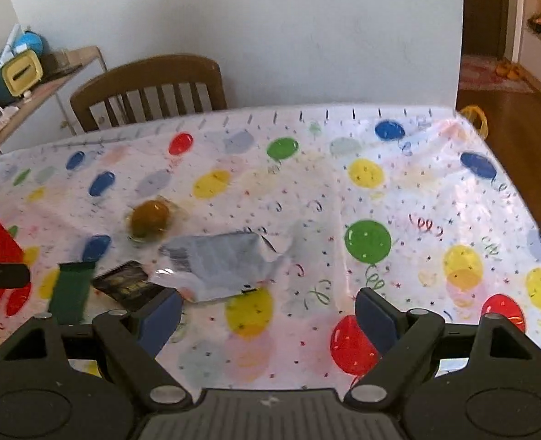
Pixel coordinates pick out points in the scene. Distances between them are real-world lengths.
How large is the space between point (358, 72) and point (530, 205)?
97.3cm

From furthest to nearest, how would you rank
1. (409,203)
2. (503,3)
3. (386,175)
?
(503,3) → (386,175) → (409,203)

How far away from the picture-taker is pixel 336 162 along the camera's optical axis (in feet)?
1.282

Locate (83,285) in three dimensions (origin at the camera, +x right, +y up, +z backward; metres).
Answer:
(-0.193, -0.068, -0.314)

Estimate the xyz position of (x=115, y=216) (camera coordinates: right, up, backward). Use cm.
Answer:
(-19.0, 0.4, -39.1)

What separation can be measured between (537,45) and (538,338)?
2608 millimetres

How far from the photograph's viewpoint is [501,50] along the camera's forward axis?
2067mm

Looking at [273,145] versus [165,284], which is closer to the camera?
[165,284]

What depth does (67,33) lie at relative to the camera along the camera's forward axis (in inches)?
38.89

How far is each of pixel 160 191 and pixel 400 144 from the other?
0.989 feet

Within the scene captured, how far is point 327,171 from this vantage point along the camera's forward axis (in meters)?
0.384

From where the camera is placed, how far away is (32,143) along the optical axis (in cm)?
77.6

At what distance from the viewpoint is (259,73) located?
3.583 ft

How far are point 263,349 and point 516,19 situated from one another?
114.45 inches

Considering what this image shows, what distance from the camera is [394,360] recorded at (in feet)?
0.224

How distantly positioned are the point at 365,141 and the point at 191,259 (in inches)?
10.14

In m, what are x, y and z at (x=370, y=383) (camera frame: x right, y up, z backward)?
(0.020, -0.032, -0.060)

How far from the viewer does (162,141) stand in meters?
0.493

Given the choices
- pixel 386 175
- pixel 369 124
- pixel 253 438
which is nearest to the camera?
pixel 253 438

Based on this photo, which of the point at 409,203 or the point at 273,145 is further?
the point at 273,145

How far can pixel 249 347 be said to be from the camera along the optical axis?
253 mm

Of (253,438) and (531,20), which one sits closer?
(253,438)

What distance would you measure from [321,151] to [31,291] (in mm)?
391
